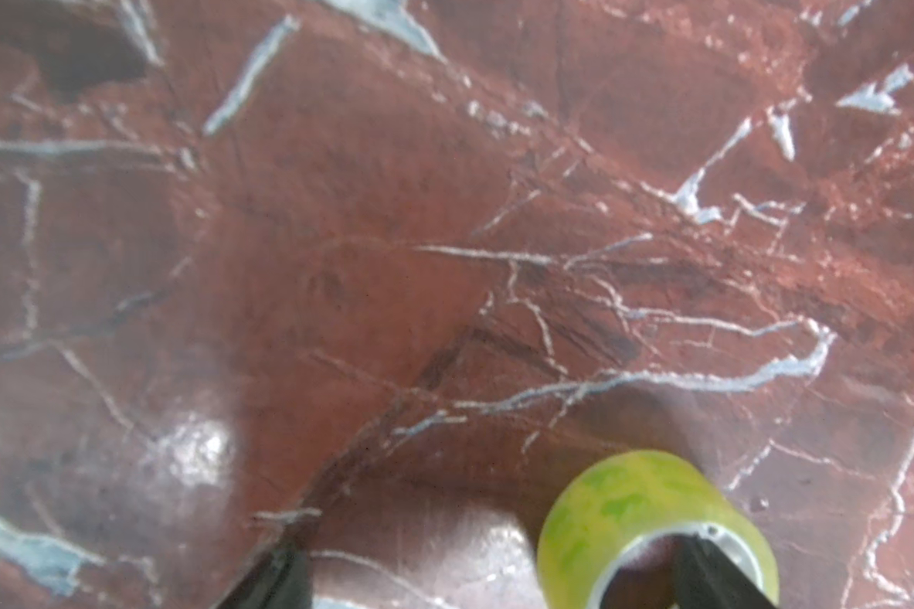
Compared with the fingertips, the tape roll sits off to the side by 2.7 centimeters to the right.
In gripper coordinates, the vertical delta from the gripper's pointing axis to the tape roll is 0.9 centimeters up.
